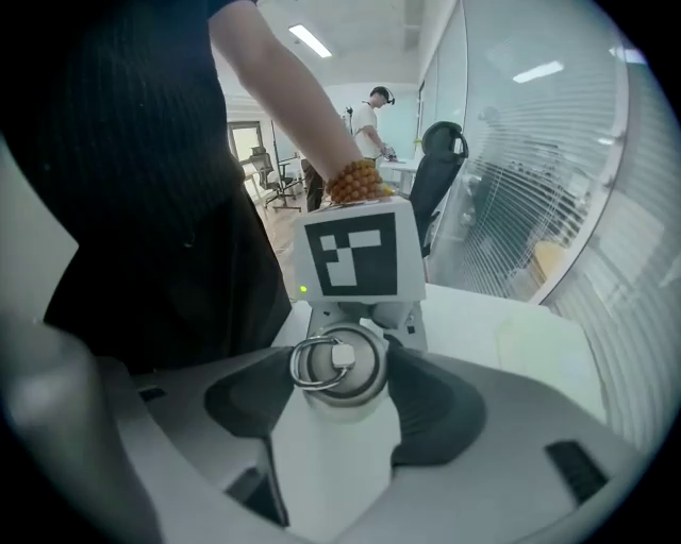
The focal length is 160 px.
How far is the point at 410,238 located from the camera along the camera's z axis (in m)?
0.081

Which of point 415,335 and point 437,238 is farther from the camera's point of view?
point 437,238

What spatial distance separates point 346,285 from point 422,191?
72.1 cm

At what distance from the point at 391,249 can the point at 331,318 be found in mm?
93

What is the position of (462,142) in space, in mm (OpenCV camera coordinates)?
(512, -537, 470)

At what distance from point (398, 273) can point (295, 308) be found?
0.244 metres

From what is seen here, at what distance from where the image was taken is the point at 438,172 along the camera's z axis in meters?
0.551

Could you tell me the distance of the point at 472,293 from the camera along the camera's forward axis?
269mm

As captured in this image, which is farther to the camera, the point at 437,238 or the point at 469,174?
the point at 437,238

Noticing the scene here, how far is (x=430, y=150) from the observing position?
1.634 ft

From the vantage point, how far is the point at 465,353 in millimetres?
191

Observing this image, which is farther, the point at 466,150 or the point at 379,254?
the point at 466,150

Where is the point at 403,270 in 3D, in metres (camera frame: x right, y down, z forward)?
(0.036, 0.000, 0.089)

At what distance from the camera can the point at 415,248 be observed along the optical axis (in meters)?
0.082

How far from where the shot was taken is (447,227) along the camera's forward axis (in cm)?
108.4

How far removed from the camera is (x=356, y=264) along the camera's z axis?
0.094 meters

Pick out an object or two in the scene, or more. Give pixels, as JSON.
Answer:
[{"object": "lid", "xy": [341, 372]}]

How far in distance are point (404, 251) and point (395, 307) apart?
4.1 cm
